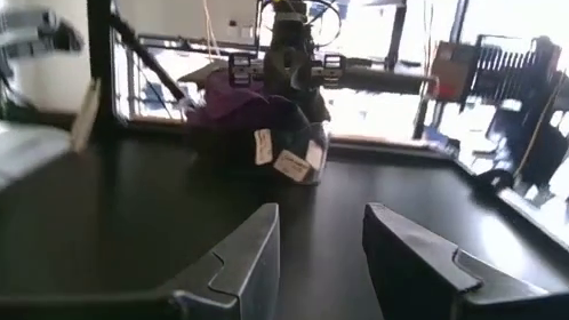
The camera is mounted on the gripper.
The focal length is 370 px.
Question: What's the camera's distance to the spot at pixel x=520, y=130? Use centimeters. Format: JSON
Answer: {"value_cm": 262.7}

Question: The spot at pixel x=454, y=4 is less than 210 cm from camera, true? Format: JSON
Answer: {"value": false}

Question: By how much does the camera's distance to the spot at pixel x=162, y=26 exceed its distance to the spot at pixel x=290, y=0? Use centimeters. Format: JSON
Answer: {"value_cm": 248.1}

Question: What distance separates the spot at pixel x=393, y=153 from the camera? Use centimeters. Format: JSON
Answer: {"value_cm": 80.6}

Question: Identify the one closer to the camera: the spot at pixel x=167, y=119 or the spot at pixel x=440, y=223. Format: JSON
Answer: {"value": "spot at pixel x=440, y=223"}

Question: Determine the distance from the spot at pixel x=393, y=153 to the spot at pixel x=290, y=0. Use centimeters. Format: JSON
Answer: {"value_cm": 39.7}

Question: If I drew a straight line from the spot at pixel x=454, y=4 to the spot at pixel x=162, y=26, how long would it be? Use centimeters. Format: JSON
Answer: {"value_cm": 259.8}

